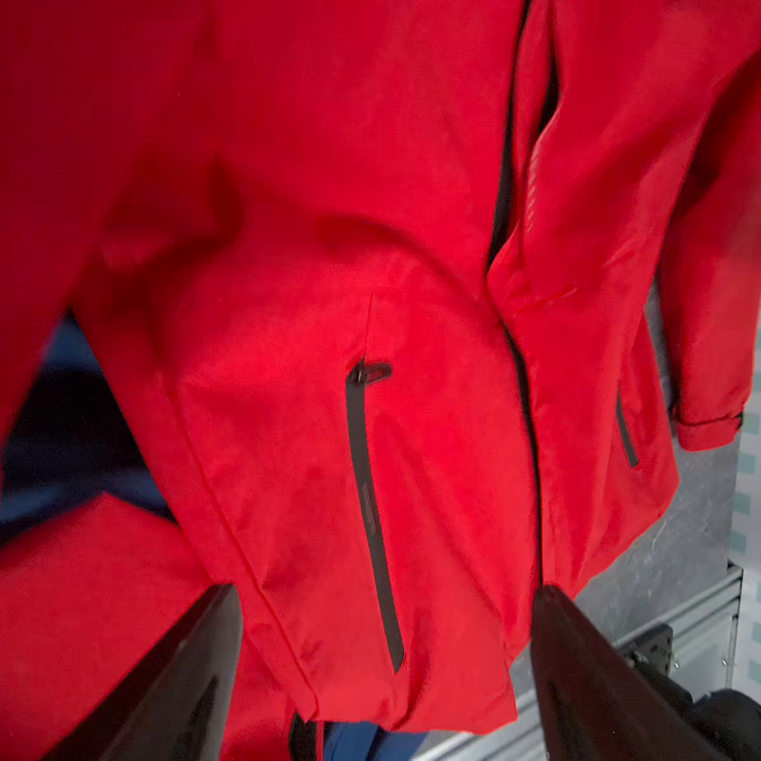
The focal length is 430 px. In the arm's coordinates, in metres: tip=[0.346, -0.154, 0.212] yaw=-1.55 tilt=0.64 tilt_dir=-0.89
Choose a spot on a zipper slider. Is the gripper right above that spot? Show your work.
Zipper slider: pixel (370, 373)
Going straight down, the gripper lands at: (271, 484)
Gap right in the picture ≈ 0.063 m
Gap up in the picture ≈ 0.036 m
Picture right, in the arm's axes = (cos(yaw), sin(yaw)) = (cos(-1.55), sin(-1.55)) = (0.021, -1.000)
Picture up, in the arm's axes = (-sin(yaw), cos(yaw)) = (1.000, 0.021)
Move = gap right * picture right + gap up * picture up = 0.063 * (0.021, -1.000) + 0.036 * (1.000, 0.021) = (0.037, -0.062) m
Goal = tip + move = (0.346, -0.154) + (0.037, -0.062) = (0.383, -0.216) m
Length of the move = sqrt(0.037^2 + (-0.062)^2) = 0.072 m
Lined up (within 0.02 m)? 0.072 >= 0.02, so no
